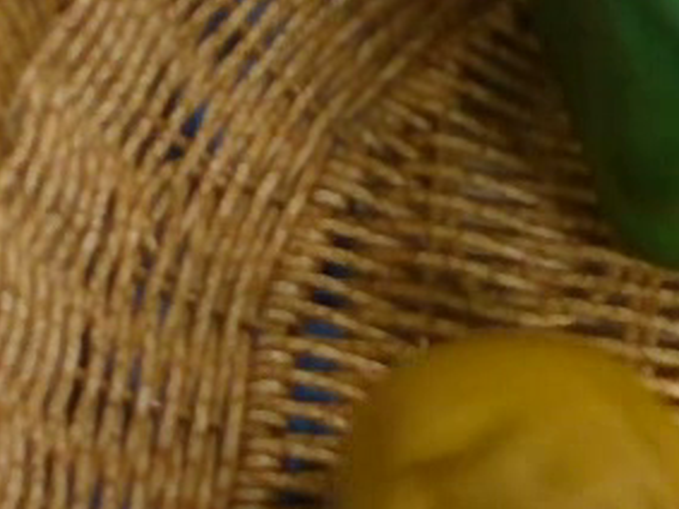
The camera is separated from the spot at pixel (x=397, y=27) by 9.8 in.
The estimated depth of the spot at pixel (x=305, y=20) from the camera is 9.5 in.
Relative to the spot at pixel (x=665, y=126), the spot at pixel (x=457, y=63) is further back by 2.3 in.
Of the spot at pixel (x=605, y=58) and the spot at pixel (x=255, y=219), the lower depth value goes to the spot at pixel (x=605, y=58).
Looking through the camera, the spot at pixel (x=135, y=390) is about 8.6 in away.
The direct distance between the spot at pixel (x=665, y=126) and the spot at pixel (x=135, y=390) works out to 3.4 in.
